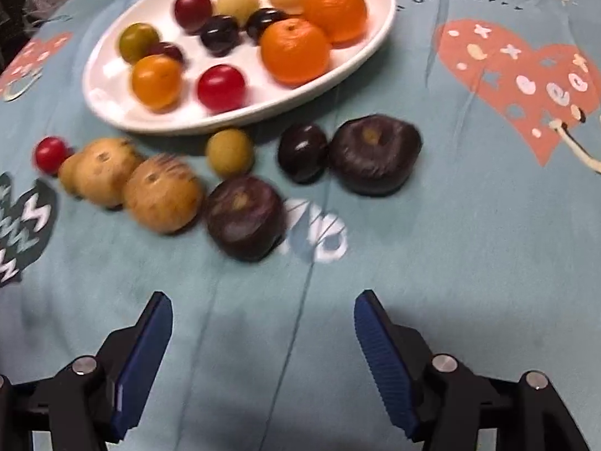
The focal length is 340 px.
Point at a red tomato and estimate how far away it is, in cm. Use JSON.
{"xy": [50, 152], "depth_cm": 22.2}
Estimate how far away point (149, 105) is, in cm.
21.5
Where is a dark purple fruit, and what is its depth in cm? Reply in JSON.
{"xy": [243, 212], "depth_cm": 15.8}
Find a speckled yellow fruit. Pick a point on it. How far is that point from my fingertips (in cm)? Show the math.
Where the fingertips would meet: pixel (268, 304), depth ≈ 12.9 cm
Speckled yellow fruit: pixel (228, 149), depth ≈ 17.6 cm
Forward = object depth - fingertip depth = 17.6 - 12.9 = 4.7 cm
Right of the fingertips ≈ -2.1 cm
Down from the fingertips ≈ -6.8 cm
Total distance = sqrt(forward^2 + right^2 + down^2) = sqrt(4.7^2 + (-2.1)^2 + (-6.8)^2) = 8.5 cm
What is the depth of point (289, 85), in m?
0.208
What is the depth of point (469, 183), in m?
0.157
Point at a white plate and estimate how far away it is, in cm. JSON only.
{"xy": [111, 102], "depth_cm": 22.9}
